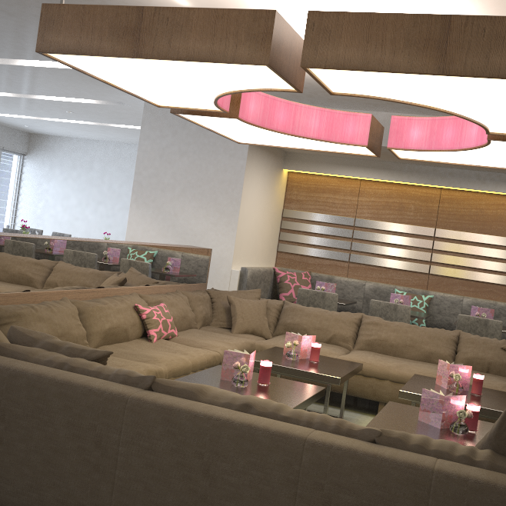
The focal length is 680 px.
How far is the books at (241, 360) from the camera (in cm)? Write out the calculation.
Edges: (221, 365), (253, 365)
Real size: about 17.5 cm
Size in the image = 253 - 221 = 32 px
Distance from the camera = focal length * real size / size in the image = 680 * 17.5 / 32 = 371.9 cm
